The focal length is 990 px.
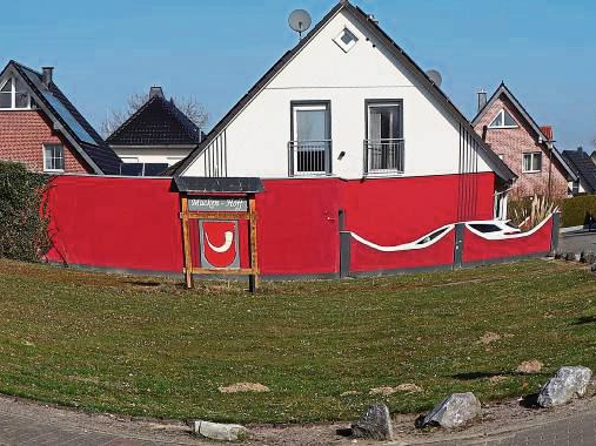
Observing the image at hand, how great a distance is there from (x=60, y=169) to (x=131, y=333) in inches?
1043

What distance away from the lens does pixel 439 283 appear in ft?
79.8

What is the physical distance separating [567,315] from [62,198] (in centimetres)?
1628

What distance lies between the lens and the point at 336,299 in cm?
2201

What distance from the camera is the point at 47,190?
1100 inches

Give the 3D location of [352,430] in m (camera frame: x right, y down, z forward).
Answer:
(0.55, 2.09, 9.96)

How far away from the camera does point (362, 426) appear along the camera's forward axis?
9695 mm

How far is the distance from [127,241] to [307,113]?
315 inches

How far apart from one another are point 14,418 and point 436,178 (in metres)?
22.5

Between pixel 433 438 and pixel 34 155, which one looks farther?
pixel 34 155

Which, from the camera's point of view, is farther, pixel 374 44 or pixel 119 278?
pixel 374 44

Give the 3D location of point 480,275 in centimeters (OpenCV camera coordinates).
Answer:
(465, 134, 2527)

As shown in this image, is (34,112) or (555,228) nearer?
(555,228)

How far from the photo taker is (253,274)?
76.8ft

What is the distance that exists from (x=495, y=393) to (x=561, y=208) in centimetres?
4623

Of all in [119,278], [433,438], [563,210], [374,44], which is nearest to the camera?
[433,438]

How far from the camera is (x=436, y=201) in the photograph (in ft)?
102

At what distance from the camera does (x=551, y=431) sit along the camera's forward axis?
30.7 ft

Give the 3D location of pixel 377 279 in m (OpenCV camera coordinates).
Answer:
(2.09, 1.49, 25.83)

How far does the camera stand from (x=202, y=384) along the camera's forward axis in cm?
1309

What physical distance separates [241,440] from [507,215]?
123 feet

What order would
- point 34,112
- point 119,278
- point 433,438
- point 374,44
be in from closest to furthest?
point 433,438, point 119,278, point 374,44, point 34,112

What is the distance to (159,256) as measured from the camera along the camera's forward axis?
26866mm
